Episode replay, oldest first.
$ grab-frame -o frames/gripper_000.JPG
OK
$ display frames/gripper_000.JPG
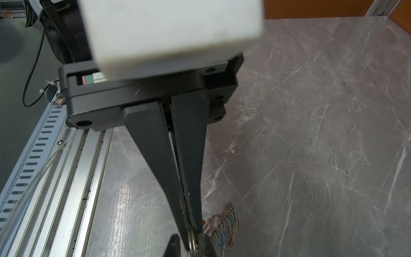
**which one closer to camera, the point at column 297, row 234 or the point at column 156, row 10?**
I'd say the point at column 156, row 10.

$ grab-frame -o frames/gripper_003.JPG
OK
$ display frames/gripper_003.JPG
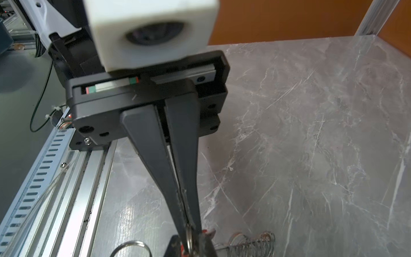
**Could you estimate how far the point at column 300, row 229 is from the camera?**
Somewhere near 26 cm.

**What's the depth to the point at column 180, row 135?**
About 11 cm.

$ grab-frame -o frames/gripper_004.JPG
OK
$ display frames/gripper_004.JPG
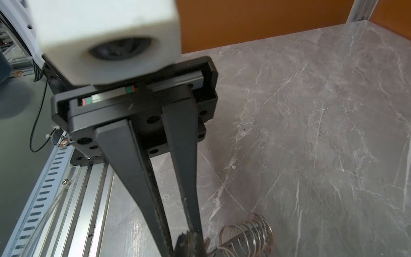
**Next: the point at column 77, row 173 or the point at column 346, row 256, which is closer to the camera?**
The point at column 346, row 256 is nearer the lens.

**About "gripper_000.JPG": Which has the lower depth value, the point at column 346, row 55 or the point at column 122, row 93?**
I'd say the point at column 122, row 93.

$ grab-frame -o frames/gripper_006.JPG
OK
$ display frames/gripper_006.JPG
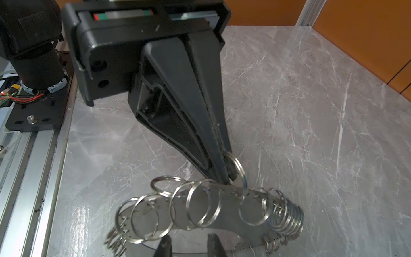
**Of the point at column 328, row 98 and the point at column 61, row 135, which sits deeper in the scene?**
Looks like the point at column 328, row 98.

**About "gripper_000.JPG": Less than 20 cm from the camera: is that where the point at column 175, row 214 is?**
Yes

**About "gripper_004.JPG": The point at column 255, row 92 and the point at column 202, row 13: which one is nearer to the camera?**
That would be the point at column 255, row 92.

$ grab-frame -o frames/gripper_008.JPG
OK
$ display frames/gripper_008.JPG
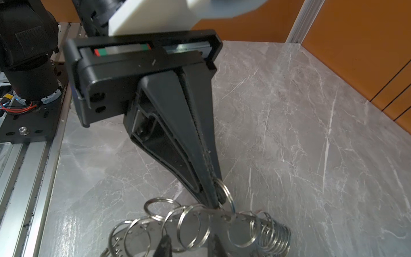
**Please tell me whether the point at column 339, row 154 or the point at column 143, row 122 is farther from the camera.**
It would be the point at column 339, row 154.

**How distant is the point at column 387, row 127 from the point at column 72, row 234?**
63 cm or so.

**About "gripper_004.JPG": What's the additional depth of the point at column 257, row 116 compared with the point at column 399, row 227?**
14 cm.

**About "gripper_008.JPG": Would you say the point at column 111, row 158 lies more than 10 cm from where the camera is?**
Yes

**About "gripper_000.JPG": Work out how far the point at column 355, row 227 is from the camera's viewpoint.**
The camera is 26 cm from the point at column 355, row 227.

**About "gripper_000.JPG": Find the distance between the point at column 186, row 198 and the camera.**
I'd say 11 cm.

